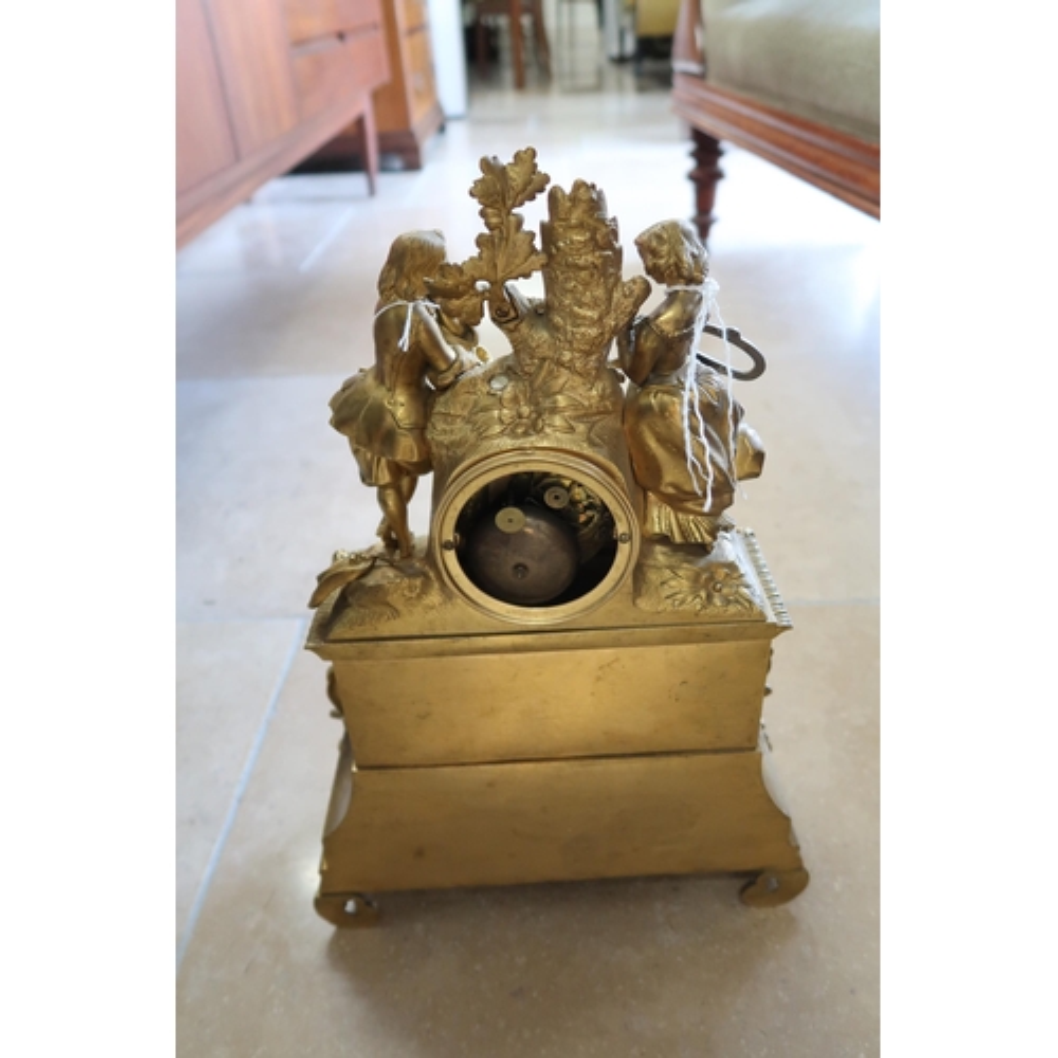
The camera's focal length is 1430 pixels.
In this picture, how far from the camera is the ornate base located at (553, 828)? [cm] 76 centimeters
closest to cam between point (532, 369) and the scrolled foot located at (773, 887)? point (532, 369)
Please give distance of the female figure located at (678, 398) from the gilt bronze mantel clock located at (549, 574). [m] 0.10 meters
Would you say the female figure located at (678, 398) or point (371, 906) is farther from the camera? point (371, 906)
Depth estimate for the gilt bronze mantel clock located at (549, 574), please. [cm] 68 centimeters
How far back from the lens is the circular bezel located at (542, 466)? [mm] 656 millimeters
